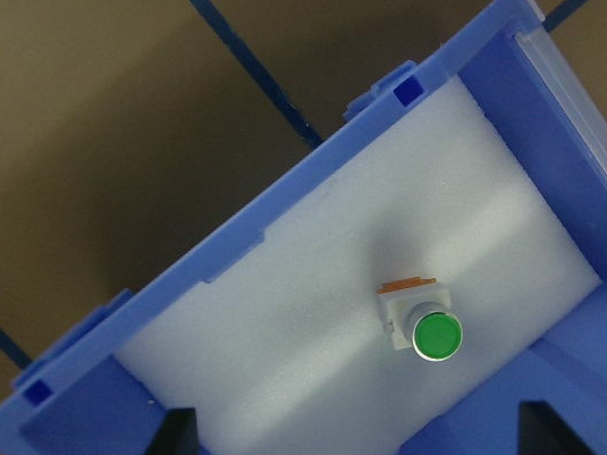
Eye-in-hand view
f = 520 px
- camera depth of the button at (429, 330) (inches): 12
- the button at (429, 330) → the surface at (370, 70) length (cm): 17
